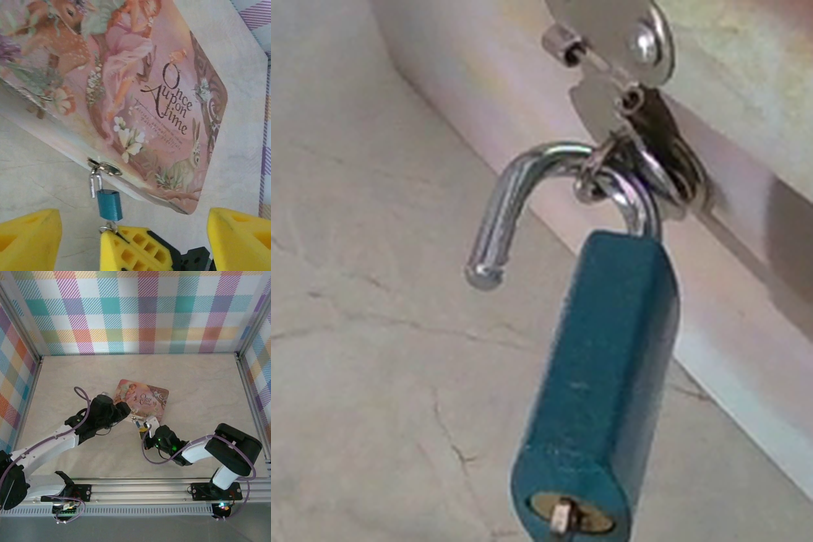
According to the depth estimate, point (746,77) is 94 mm from the camera.
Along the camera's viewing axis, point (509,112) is 174 mm out.
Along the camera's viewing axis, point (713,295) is 139 mm out.
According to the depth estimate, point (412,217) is 202 mm from the camera.
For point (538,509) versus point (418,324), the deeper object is point (418,324).
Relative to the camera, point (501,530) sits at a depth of 156 mm.
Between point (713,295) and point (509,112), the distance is 54 mm.
